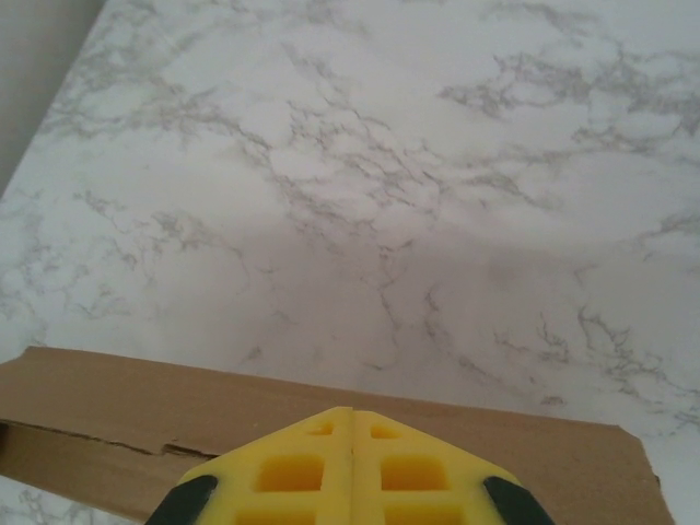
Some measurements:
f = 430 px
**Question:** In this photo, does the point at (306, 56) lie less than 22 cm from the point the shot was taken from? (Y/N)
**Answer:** N

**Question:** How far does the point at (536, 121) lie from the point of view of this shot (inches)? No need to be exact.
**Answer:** Around 13 in.

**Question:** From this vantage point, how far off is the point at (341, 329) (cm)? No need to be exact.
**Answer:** That's 34 cm.

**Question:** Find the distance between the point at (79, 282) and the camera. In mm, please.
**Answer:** I'd estimate 461 mm.

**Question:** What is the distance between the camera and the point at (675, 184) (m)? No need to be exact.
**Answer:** Approximately 0.28 m.

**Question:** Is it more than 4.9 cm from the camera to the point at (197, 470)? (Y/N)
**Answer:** Y

